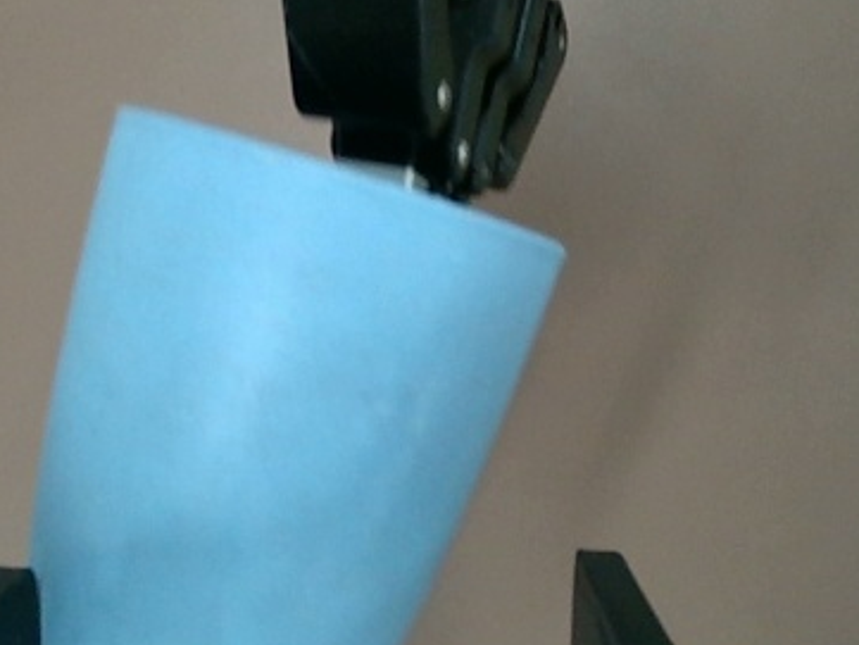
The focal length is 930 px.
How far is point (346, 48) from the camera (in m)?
0.207
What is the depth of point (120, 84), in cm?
57.1
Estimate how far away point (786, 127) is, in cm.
56.4
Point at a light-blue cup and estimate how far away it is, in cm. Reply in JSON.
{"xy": [298, 341], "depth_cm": 13.8}
